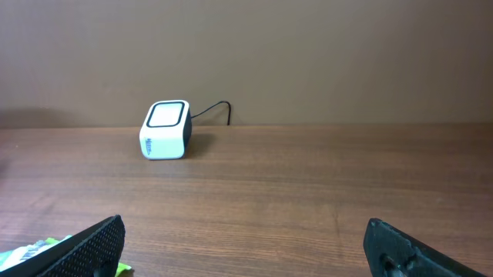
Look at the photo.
(1) Gripper needs to go left or right to reach the white barcode scanner? Answer in a sentence.
Solution: The side of the gripper that the white barcode scanner is on is the left.
(2) I need the approach-axis distance from the fingertips to the white barcode scanner. Answer in a sentence.
Solution: In the pointing direction, the distance still to close between the jaws and the white barcode scanner is 37.1 cm.
